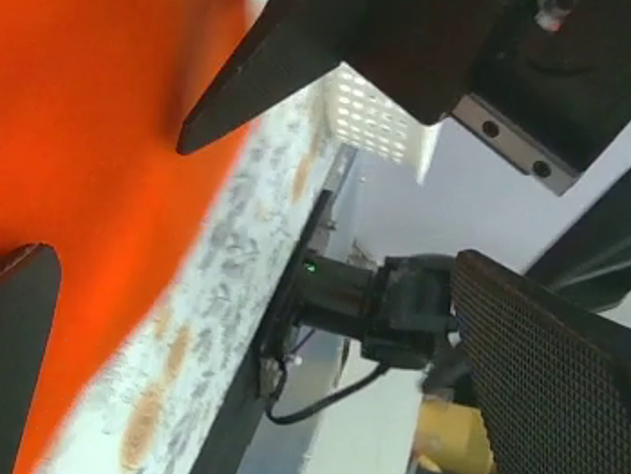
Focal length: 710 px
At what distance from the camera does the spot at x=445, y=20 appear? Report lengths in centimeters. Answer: 21.2 centimeters.
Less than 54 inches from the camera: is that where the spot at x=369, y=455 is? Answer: No.
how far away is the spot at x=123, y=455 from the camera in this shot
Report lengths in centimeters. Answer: 33.0 centimeters.
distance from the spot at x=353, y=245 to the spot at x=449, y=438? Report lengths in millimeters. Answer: 2177 millimeters.
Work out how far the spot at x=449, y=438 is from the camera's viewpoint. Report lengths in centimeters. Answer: 293.4 centimeters.
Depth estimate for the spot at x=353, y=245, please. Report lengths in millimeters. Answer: 958 millimeters.
